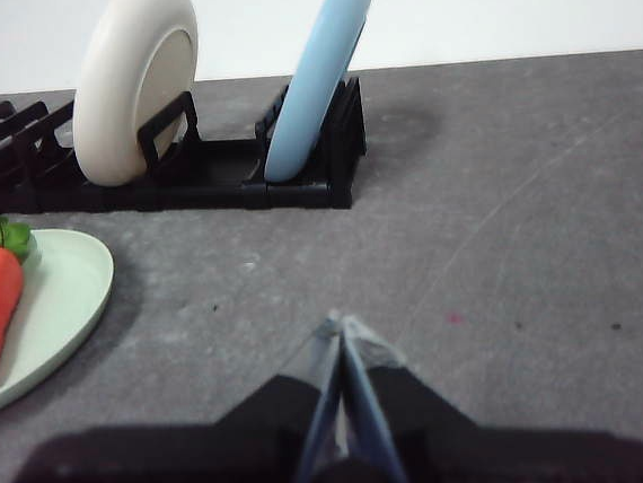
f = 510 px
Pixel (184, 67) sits 19.5 in from the camera.
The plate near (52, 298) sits 15.1 in from the camera.
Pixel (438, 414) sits 3.3 in from the camera.
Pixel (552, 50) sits 26.5 in from the camera.
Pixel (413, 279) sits 13.6 in from the camera.
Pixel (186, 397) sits 11.5 in from the camera.
